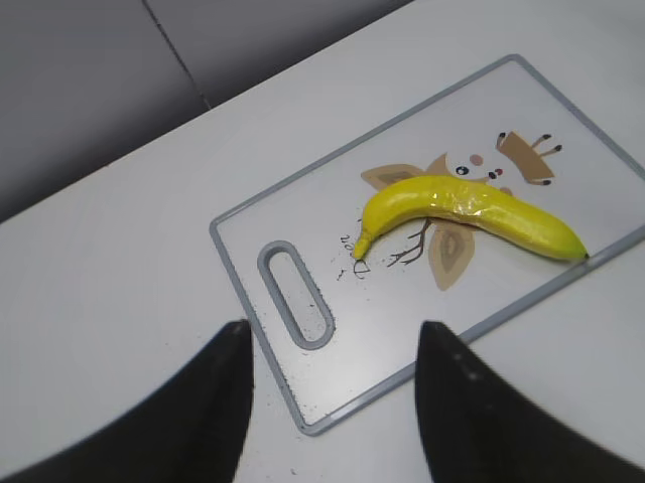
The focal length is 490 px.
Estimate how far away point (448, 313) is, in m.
0.420
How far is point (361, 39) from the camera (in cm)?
57.3
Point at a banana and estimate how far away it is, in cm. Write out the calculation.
Location: (450, 198)
Endpoints: (363, 217), (554, 217)
Size in the image = 554 - 363 = 191 px
Physical size ≈ 15.6 cm
Distance from the camera = focal length * physical size / size in the image = 490 * 15.6 / 191 = 40.0 cm
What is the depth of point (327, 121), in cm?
53.8
